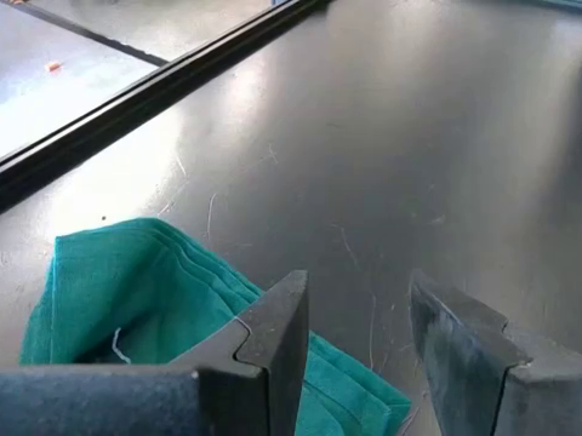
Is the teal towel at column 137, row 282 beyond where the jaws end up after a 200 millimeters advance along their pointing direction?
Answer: No
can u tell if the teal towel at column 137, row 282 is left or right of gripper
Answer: Left
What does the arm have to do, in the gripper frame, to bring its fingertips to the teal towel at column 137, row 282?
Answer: Left: 117 millimeters, down: 51 millimeters, forward: 97 millimeters
